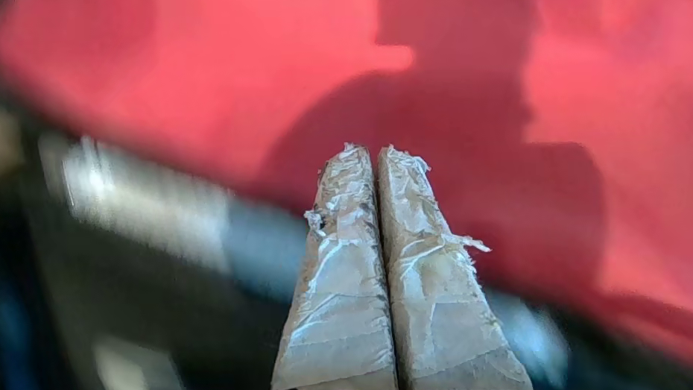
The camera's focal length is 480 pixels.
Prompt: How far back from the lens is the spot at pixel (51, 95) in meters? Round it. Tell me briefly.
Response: Roughly 0.29 m.

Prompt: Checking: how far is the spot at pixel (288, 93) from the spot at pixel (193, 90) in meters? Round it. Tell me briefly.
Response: Estimated: 0.06 m.

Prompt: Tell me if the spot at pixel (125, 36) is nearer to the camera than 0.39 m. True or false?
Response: True

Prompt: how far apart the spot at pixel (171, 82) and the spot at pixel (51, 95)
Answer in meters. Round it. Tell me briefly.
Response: About 0.08 m apart.

